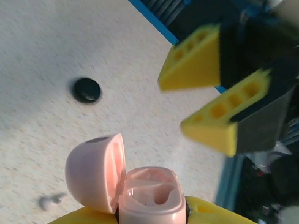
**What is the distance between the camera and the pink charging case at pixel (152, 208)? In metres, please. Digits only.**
0.066

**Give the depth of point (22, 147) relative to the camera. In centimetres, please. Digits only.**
30.3

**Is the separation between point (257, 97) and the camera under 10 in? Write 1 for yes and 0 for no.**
1

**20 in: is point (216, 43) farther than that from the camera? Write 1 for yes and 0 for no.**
0

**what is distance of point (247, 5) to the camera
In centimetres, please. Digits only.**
61.4

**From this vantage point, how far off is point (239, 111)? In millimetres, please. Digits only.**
143

